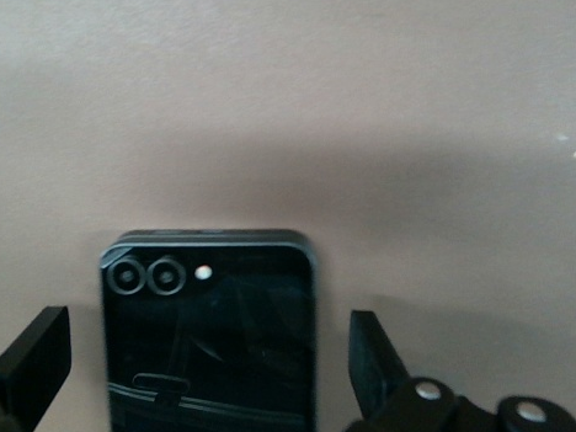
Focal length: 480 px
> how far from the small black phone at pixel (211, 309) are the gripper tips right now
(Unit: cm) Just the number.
1.1
